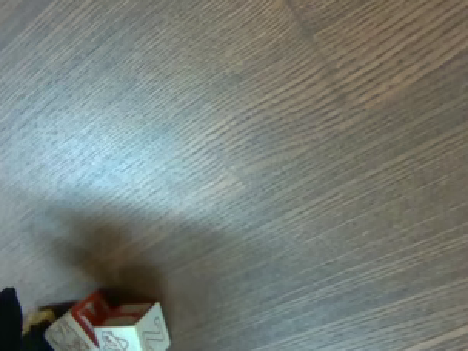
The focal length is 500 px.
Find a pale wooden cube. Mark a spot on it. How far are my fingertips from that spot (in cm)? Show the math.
Where the fingertips would meet: pixel (260, 322), depth: about 9.5 cm
Pale wooden cube: pixel (131, 334), depth: about 29.0 cm
Ahead = object depth - fingertip depth = 29.0 - 9.5 = 19.5 cm
Right of the fingertips: about -7.6 cm
Down from the fingertips: about 7.9 cm
Distance = sqrt(ahead^2 + right^2 + down^2) = sqrt(19.5^2 + (-7.6)^2 + 7.9^2) = 22.4 cm
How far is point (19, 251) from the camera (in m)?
0.342
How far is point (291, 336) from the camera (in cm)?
28.8
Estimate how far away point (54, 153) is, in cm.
31.4
